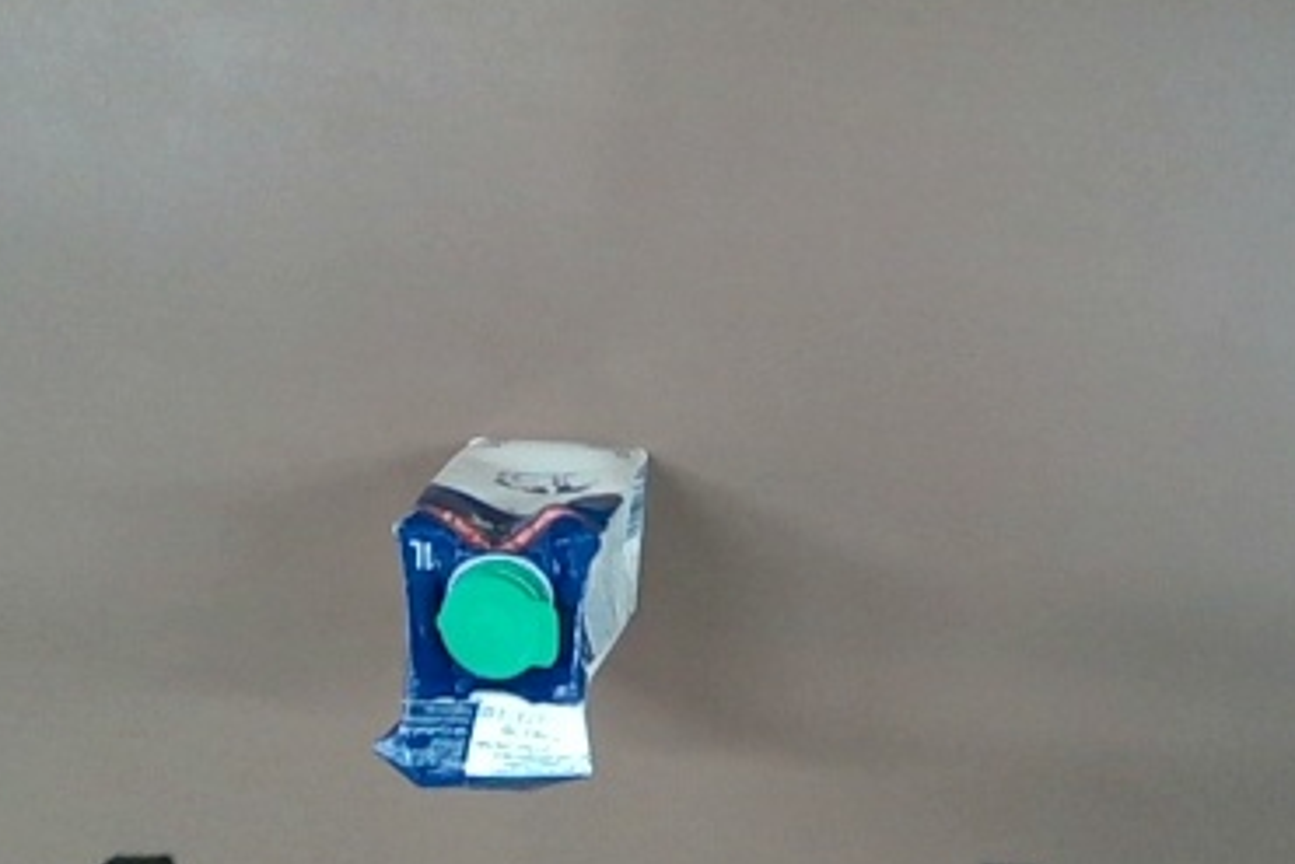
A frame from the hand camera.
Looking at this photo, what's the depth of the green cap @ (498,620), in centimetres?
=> I'd estimate 41 centimetres.
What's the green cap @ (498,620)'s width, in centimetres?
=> Probably around 4 centimetres.
